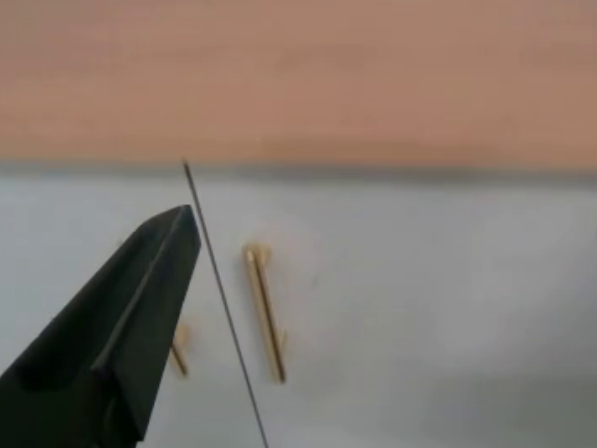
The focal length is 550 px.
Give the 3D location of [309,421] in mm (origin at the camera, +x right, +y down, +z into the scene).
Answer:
(11, 197, 537)

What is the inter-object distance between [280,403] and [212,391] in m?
0.065

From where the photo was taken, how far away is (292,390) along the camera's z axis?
49.8 cm

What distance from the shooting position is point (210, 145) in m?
0.303

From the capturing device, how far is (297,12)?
450 mm

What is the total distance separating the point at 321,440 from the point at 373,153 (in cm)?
38.1

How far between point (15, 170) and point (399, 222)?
231mm

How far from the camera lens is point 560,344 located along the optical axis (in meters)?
0.406

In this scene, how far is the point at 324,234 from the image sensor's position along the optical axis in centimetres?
34.9

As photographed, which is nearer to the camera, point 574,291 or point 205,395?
point 574,291

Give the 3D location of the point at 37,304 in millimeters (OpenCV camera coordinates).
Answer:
(-200, 63, 444)

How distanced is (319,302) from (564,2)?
1.069 ft

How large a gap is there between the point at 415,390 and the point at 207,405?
0.203 meters

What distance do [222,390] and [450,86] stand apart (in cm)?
34.1

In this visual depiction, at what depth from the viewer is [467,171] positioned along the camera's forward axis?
0.983ft

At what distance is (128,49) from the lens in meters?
0.406

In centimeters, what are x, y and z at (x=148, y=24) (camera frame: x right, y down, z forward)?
(-11.4, -15.4, 44.4)

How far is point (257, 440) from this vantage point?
0.580 metres

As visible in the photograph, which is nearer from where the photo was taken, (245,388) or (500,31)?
(500,31)

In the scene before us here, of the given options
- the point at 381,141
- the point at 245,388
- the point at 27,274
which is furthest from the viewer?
the point at 245,388

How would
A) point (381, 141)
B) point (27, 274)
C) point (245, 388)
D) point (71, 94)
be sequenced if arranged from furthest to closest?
point (245, 388) → point (27, 274) → point (71, 94) → point (381, 141)

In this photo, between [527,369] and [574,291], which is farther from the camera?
[527,369]

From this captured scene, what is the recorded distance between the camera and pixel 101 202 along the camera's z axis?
35.5 cm
